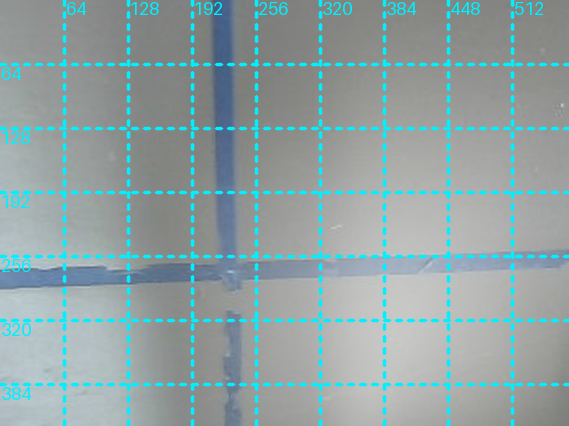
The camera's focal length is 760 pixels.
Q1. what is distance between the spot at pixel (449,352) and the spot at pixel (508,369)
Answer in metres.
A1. 0.038

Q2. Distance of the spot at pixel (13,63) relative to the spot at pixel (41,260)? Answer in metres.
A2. 0.107

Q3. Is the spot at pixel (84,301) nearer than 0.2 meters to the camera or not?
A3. no

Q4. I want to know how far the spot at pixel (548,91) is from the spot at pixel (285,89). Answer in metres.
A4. 0.145

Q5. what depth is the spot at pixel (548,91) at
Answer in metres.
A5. 0.435

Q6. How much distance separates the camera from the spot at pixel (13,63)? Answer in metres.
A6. 0.389

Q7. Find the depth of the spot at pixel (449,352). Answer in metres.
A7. 0.452

